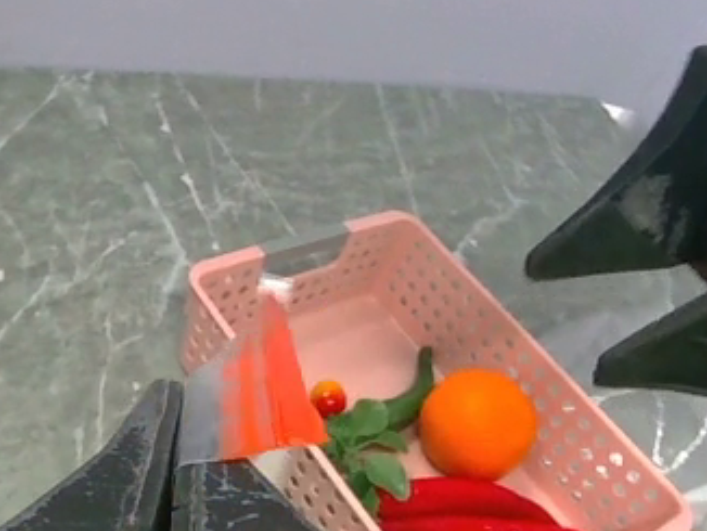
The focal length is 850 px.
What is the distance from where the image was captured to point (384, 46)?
0.939 meters

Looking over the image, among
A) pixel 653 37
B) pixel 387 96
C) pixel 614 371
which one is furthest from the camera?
pixel 653 37

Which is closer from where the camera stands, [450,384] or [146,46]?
[450,384]

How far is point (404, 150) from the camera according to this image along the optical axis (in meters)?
0.894

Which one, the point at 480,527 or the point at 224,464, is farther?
the point at 480,527

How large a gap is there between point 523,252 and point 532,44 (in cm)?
30.6

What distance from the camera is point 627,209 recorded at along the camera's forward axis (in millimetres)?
393

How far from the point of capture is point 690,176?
39.3cm

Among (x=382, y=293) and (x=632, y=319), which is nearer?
(x=382, y=293)

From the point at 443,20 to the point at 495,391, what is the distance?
49.9cm

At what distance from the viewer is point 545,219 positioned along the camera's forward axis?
89.5cm

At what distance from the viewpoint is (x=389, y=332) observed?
2.252 feet

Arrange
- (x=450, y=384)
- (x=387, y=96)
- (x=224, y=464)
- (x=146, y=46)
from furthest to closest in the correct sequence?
(x=387, y=96) → (x=146, y=46) → (x=450, y=384) → (x=224, y=464)

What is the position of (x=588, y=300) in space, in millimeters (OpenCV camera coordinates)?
(213, 33, 821)

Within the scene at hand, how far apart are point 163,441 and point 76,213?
0.579 metres

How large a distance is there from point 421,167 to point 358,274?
0.787 ft

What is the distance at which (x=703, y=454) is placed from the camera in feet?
2.375

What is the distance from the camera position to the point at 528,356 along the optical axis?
0.612 m

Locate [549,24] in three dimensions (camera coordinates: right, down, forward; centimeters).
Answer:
(21.6, -27.0, 100.8)

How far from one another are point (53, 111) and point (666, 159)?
543mm

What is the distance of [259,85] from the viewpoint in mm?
888

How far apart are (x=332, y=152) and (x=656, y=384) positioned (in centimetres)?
54.9

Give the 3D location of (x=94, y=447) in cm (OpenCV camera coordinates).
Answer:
(-16.0, 11.3, 50.5)
